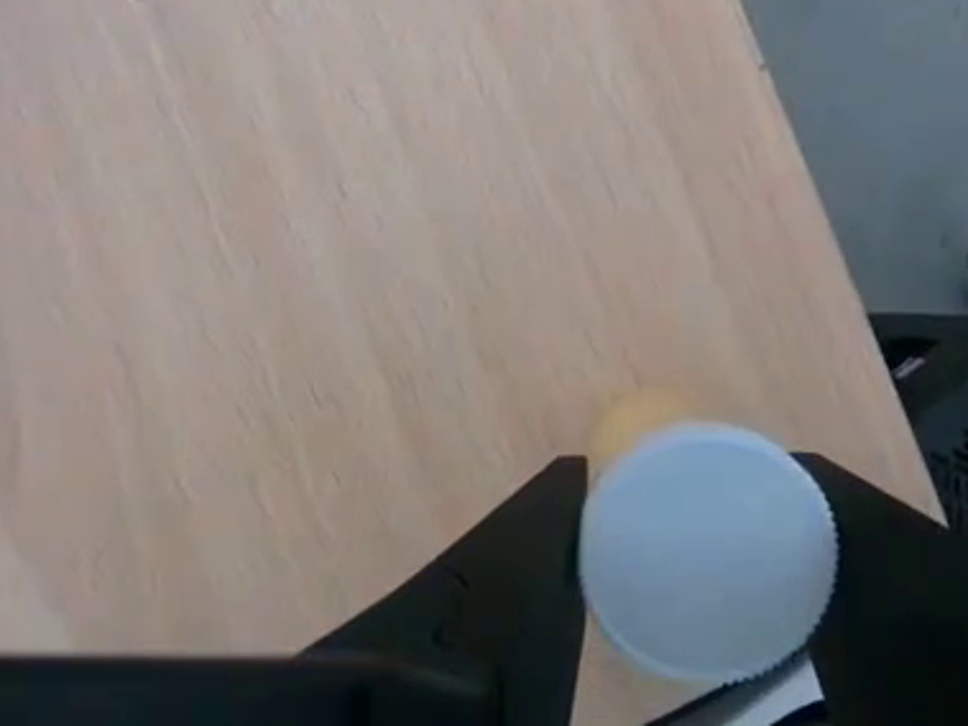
- Estimate the camera's range to the yellow white-capped bottle.
- 8.2 centimetres
- How wide should I open the fingers to get around the yellow white-capped bottle?
- 2.6 centimetres
